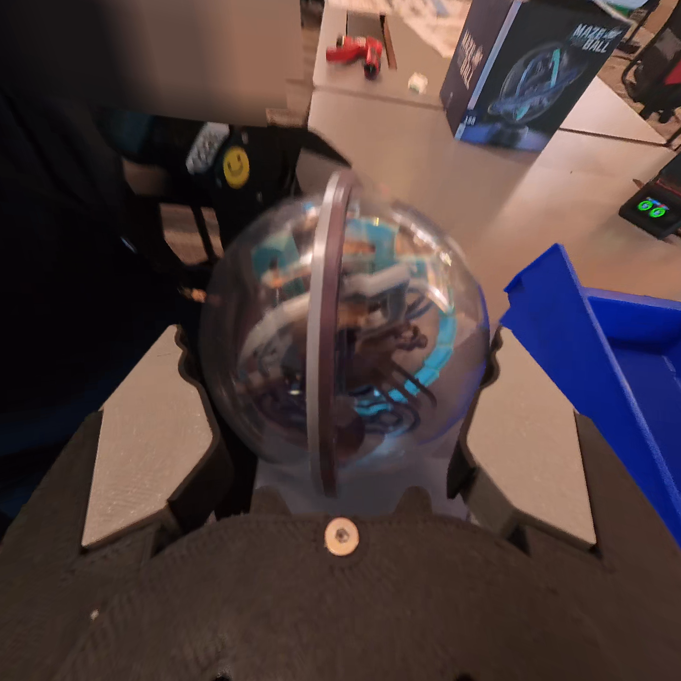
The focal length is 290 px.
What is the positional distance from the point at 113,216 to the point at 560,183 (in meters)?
0.661

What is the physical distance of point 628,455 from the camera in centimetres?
15.8

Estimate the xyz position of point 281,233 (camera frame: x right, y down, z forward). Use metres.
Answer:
(-0.024, -0.044, 0.117)

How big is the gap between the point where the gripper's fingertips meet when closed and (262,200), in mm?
128

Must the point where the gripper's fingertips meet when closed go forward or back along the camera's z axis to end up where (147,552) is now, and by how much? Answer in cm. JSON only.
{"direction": "back", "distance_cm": 10.2}

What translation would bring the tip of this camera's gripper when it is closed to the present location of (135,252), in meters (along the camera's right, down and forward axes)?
(-0.254, -0.096, 0.201)

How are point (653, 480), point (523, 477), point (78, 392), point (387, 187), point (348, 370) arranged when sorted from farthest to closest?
point (387, 187)
point (78, 392)
point (653, 480)
point (348, 370)
point (523, 477)

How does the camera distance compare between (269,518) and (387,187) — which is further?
(387,187)

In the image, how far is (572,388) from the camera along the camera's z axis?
0.661 ft

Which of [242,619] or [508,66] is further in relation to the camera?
[508,66]

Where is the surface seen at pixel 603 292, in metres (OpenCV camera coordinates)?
(0.256, -0.047, 0.278)

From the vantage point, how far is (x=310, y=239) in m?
0.111

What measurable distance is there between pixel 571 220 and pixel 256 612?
56.7 centimetres

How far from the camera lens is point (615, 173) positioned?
519mm

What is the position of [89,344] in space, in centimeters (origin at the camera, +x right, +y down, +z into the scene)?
(-25.9, 0.5, 29.5)

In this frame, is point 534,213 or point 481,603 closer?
point 481,603

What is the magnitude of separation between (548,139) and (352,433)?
0.663 metres

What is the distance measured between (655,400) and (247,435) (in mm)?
385

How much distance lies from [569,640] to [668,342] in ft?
1.390

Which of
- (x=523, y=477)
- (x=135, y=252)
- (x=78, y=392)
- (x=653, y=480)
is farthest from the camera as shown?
(x=135, y=252)

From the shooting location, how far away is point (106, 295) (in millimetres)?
310

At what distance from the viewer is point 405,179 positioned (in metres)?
0.425

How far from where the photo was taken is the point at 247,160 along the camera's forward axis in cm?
21.3

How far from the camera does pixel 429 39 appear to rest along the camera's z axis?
2.503 feet

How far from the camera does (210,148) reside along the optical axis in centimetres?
20.3

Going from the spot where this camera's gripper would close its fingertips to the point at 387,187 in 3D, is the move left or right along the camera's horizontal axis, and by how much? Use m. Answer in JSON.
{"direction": "right", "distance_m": 0.067}

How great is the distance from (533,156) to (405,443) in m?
0.625
